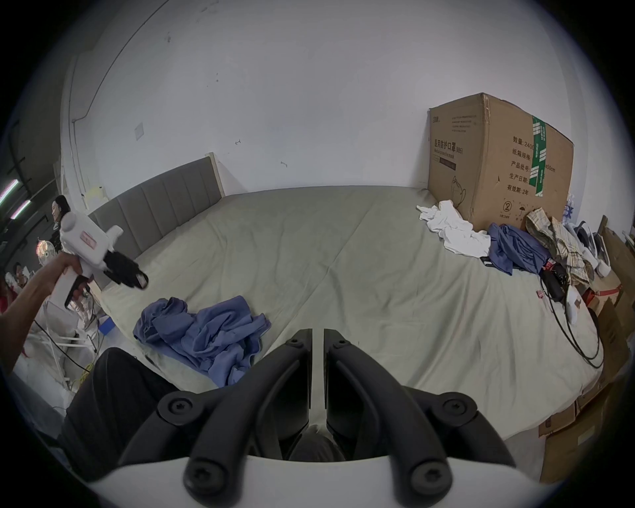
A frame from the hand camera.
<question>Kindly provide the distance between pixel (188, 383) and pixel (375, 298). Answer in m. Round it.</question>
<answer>0.41 meters</answer>
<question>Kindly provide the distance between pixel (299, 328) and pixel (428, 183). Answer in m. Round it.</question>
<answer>1.11 meters</answer>
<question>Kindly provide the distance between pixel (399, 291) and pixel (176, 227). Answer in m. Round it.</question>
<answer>1.25 meters</answer>
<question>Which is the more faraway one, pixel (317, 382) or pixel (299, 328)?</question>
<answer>pixel (299, 328)</answer>
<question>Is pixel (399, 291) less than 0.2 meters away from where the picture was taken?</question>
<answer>no</answer>
